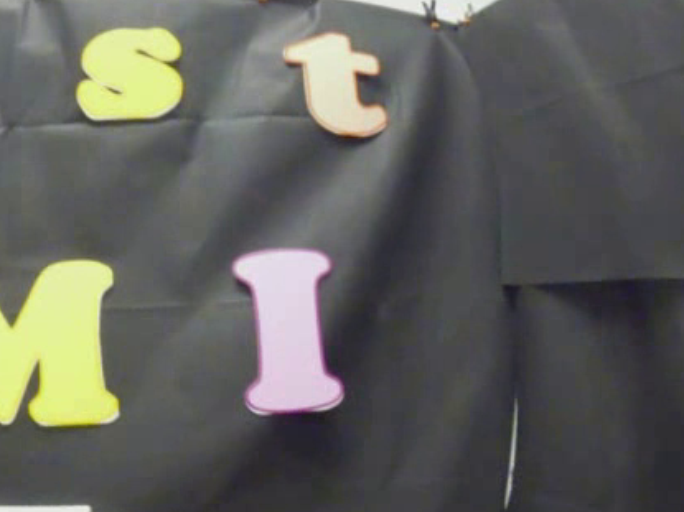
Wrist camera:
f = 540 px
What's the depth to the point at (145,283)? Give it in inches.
32.2 inches
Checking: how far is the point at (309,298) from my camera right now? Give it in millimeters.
888 millimeters
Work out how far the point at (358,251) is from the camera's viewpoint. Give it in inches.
36.2 inches
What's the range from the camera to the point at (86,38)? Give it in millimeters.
864 millimeters
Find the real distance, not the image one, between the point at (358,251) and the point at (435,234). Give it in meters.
0.172 meters
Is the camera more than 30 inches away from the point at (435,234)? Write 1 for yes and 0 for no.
1
